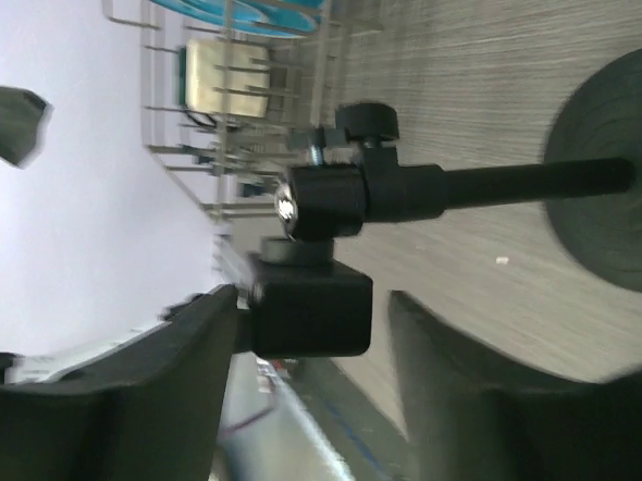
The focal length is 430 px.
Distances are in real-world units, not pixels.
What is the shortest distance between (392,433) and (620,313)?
0.245 meters

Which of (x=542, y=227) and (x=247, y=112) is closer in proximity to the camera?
(x=542, y=227)

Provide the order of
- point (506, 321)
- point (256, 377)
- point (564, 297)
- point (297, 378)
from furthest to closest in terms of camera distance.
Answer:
point (256, 377) > point (297, 378) > point (506, 321) > point (564, 297)

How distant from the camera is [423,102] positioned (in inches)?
13.62

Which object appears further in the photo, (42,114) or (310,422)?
(310,422)

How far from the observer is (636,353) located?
0.718 feet

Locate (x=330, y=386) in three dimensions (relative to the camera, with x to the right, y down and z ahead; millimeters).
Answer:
(11, 171, 497)

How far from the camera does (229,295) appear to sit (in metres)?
0.132

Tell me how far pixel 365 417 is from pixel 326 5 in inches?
15.09

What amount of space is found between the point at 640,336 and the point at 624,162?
90 millimetres

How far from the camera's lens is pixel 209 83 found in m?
0.484

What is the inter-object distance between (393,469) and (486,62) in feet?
1.176

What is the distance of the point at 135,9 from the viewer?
68.5cm

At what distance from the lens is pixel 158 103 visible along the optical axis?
74.7 cm

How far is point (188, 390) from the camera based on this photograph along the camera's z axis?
9.1 cm

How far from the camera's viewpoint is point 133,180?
0.770m

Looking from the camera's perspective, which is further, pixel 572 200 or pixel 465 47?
pixel 465 47

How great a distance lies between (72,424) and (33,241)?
82.4 cm

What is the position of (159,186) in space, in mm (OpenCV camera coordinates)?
(-303, -101, 795)

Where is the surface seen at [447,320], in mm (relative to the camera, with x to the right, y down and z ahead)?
(99, 63, 334)

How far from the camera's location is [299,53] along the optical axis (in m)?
0.512

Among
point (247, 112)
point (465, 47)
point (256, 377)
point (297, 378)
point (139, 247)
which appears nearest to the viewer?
point (465, 47)

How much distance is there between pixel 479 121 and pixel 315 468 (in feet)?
1.517
